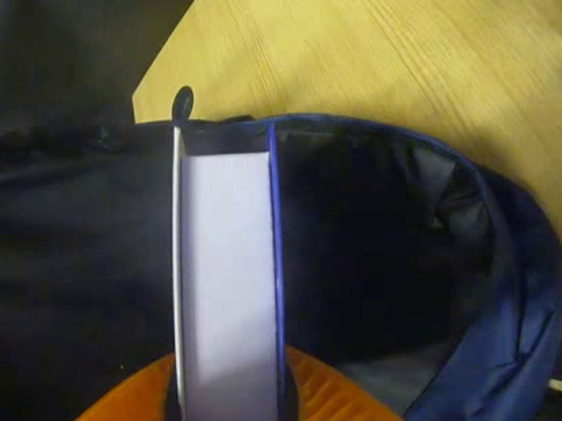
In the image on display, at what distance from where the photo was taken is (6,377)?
15.0 centimetres

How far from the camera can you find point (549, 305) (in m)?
0.185

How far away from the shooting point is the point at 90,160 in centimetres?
19.1

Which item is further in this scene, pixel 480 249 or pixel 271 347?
pixel 480 249

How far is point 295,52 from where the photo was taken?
37.9cm

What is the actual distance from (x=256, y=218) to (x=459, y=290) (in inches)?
5.38

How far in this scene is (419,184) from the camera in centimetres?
23.8

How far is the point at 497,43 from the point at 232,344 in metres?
0.245

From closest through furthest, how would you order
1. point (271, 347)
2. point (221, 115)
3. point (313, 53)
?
point (271, 347) → point (313, 53) → point (221, 115)

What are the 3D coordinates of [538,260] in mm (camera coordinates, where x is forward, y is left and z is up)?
(192, -132, -32)

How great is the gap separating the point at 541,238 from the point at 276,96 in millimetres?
286

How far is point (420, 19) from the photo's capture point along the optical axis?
0.902 ft

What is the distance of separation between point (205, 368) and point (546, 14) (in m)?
0.274

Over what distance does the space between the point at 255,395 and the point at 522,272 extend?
150 mm

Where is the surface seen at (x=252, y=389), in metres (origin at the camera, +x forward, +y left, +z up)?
(0.130, 0.007, -0.066)

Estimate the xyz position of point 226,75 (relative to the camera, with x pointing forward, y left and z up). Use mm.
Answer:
(467, 59, 174)

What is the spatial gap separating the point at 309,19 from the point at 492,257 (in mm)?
287

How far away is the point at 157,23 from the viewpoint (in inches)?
21.35

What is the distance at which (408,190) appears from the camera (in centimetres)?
24.4

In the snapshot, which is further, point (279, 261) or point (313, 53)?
point (313, 53)

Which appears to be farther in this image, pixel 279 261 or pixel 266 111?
pixel 266 111

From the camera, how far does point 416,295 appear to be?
23.8 cm

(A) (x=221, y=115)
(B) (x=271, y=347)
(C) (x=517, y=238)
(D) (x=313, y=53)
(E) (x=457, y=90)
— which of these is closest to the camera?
(B) (x=271, y=347)
